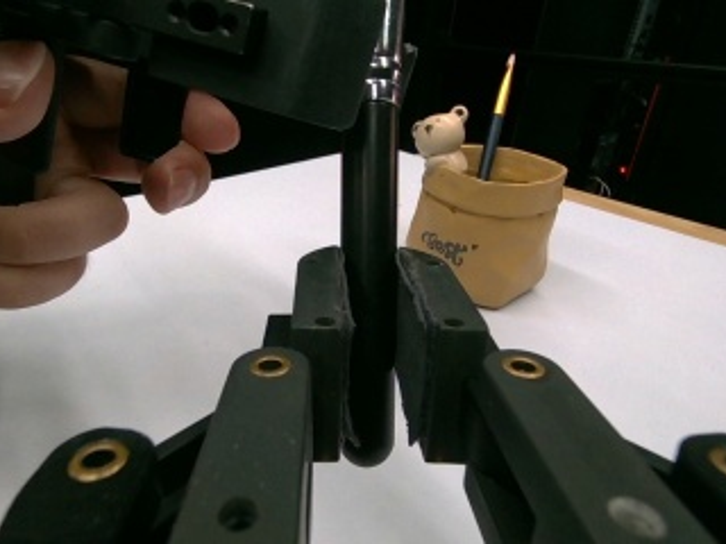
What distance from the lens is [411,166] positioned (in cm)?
54.3

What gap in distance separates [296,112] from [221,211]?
337mm

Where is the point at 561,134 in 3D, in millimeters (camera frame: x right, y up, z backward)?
(570, 398, -1470)

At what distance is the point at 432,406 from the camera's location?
75mm

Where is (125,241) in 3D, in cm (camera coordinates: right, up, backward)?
(-17.3, 2.2, -34.7)

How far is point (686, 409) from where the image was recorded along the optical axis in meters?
0.228

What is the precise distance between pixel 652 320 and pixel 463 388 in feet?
0.866

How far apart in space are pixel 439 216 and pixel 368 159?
0.672 feet

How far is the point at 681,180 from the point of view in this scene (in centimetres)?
163.7

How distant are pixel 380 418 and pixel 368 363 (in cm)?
1.1

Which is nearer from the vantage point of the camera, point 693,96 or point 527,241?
point 527,241

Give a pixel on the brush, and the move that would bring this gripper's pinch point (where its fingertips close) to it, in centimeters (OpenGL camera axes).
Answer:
(368, 261), offset (0.1, 0.8, 2.5)

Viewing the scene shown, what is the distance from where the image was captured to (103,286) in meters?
0.292

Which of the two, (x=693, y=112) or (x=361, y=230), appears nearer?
(x=361, y=230)

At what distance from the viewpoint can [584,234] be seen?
0.395 m

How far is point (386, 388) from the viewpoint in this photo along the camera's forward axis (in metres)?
0.095

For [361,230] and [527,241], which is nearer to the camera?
[361,230]

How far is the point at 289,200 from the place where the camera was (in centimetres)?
43.7
